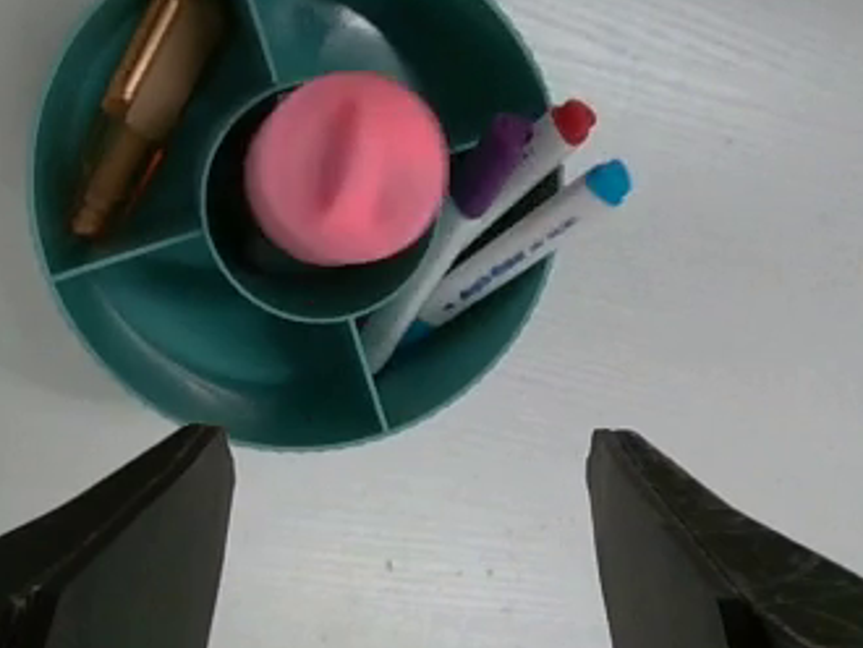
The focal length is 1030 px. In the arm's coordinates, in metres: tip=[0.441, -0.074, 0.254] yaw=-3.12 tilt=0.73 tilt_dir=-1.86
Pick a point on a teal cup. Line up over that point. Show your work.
Teal cup: at (244, 340)
Where the gripper would land: (298, 307)
Offset right in the image ≈ -0.010 m
Offset up in the image ≈ -0.020 m
Image right, in the arm's axes = (cos(yaw), sin(yaw)) = (cos(-3.12), sin(-3.12)) = (-1.000, -0.022)
Image up, in the arm's axes = (-sin(yaw), cos(yaw)) = (0.022, -1.000)
Move = offset right × image right + offset up × image up = -0.010 × (-1.000, -0.022) + (-0.020) × (0.022, -1.000) = (0.010, 0.020) m
New position = tip + move = (0.441, -0.074) + (0.010, 0.020) = (0.451, -0.054) m
Length of the move = √(0.010² + 0.020²) = 0.022 m
Lined up already (within 0.02 m)? 0.022 ≥ 0.02, so no
